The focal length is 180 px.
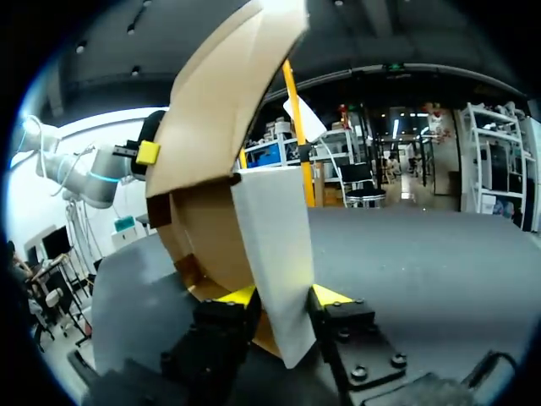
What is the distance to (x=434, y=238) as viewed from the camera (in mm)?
240

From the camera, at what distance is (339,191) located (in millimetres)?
2519

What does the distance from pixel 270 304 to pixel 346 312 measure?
36 millimetres

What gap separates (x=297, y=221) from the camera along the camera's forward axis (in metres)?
0.087

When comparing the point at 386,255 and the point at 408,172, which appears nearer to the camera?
the point at 386,255

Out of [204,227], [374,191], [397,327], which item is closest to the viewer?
[397,327]

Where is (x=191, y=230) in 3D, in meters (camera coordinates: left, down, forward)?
(0.118, 0.017, 0.207)

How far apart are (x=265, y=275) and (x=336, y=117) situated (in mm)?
2718

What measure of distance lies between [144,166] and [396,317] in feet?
1.276

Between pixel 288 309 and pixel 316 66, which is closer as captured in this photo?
pixel 288 309

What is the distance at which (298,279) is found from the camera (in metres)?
0.092

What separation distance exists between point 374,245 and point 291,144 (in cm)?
284.9

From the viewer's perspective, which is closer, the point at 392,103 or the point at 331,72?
the point at 331,72

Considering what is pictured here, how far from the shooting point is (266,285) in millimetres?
76

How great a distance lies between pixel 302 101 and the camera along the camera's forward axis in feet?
2.283

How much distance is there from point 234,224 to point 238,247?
0.85 inches

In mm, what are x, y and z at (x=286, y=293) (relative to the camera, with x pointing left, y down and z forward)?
(-2, 39, 85)

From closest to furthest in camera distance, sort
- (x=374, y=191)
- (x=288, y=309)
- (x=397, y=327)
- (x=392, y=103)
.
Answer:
(x=288, y=309)
(x=397, y=327)
(x=374, y=191)
(x=392, y=103)

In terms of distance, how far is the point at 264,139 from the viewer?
3.250m

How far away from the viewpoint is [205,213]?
6.78 inches

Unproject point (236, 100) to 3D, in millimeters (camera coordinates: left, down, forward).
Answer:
(25, -62, 77)

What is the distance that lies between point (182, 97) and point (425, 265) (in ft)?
1.206

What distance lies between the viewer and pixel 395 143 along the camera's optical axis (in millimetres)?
3690
